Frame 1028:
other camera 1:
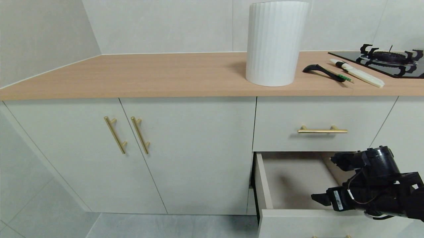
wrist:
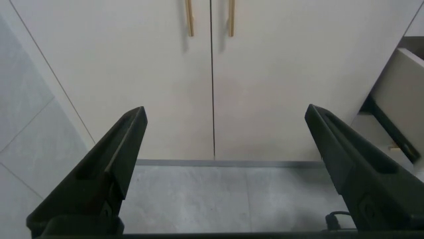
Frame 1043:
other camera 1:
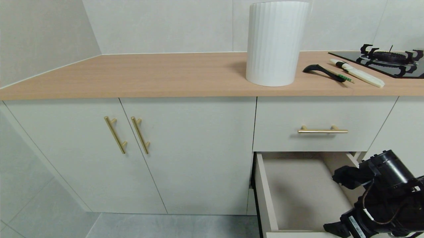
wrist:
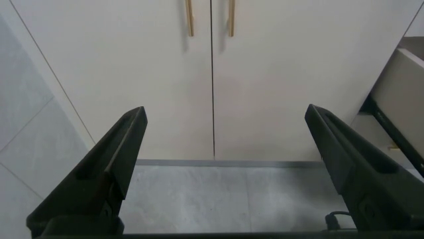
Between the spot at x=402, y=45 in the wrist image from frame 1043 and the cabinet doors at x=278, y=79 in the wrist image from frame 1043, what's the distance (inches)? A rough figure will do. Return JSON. {"estimate_in": 11}
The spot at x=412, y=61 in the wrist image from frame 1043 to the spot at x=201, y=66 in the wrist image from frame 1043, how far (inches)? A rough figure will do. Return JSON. {"estimate_in": 17}
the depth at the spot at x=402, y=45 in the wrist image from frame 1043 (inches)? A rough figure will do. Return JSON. {"estimate_in": 18}
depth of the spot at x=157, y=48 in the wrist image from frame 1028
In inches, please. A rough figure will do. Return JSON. {"estimate_in": 19}
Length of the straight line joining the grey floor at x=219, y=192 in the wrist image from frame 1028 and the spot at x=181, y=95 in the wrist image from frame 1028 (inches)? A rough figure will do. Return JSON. {"estimate_in": 15}
